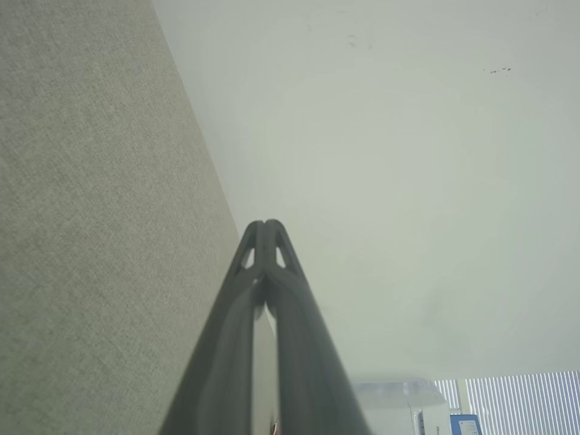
* **depth at the spot at (46, 354):** 14.5 centimetres
* **depth at the spot at (420, 246):** 75.8 centimetres
* **depth at the spot at (380, 152):** 61.4 centimetres
* **depth at the spot at (81, 179):** 17.6 centimetres
* **depth at the spot at (115, 375):** 18.7 centimetres
* **depth at the spot at (359, 228):** 73.4 centimetres
